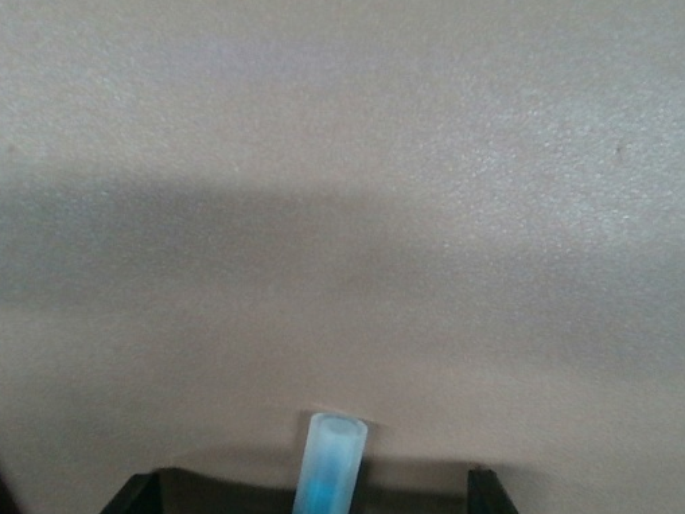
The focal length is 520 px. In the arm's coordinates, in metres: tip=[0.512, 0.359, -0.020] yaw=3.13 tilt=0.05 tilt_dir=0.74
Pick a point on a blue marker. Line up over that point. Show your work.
Blue marker: at (335, 437)
Where the gripper would land: (314, 481)
Offset right in the picture: about 0.009 m
Offset up in the picture: about 0.024 m
Picture right, in the arm's axes = (cos(yaw), sin(yaw)) = (cos(3.13), sin(3.13)) = (-1.000, 0.012)
Picture up, in the arm's axes = (-sin(yaw), cos(yaw)) = (-0.012, -1.000)
Move = offset right * picture right + offset up * picture up = 0.009 * (-1.000, 0.012) + 0.024 * (-0.012, -1.000) = (-0.009, -0.024) m
New position = tip + move = (0.512, 0.359) + (-0.009, -0.024) = (0.503, 0.335) m
Length of the move = sqrt((-0.009)^2 + (-0.024)^2) = 0.026 m
Already lined up (within 0.02 m)? 0.026 >= 0.02, so no
